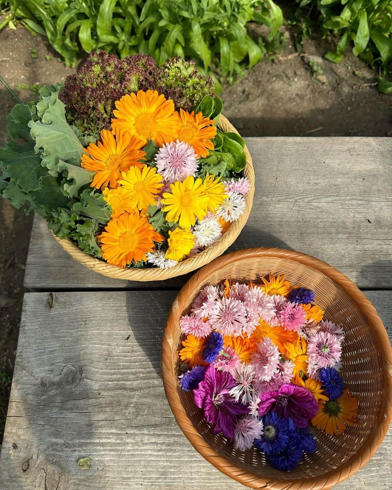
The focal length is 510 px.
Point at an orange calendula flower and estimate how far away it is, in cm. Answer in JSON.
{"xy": [146, 117], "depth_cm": 47.3}
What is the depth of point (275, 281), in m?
0.531
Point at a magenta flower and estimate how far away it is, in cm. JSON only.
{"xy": [218, 401], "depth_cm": 49.1}
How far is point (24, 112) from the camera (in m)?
0.504
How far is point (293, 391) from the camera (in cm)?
50.0
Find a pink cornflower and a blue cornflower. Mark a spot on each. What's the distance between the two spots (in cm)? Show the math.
Pink cornflower: pixel (265, 359), depth: about 49.7 cm
Blue cornflower: pixel (273, 435), depth: about 48.4 cm
Gap in the image plane: about 6.9 cm
Depth gap = 49.7 - 48.4 = 1.3 cm
Total distance = sqrt(gap in the image plane^2 + depth gap^2) = sqrt(6.9^2 + 1.3^2) = 7.0 cm
